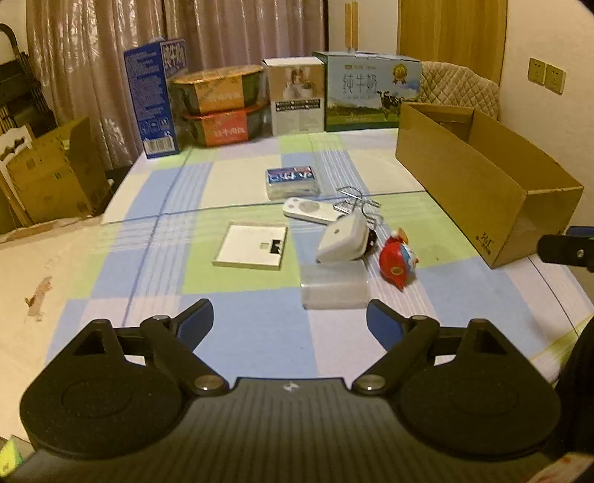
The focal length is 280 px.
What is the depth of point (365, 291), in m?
0.286
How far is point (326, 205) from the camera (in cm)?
41.5
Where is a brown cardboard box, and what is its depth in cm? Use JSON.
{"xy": [504, 191], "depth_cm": 26.5}
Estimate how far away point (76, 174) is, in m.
0.862
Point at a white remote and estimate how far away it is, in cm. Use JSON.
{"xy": [302, 208], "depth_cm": 41.2}
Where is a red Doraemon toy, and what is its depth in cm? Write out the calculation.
Pixel: (399, 260)
Opposite edges: (384, 278), (409, 246)
Span in pixels = sqrt((409 - 384)^2 + (278 - 246)^2) = 41 px
True span ≈ 4.6 cm
Distance = focal length * true span / span in pixels = 280 * 4.6 / 41 = 31.4 cm
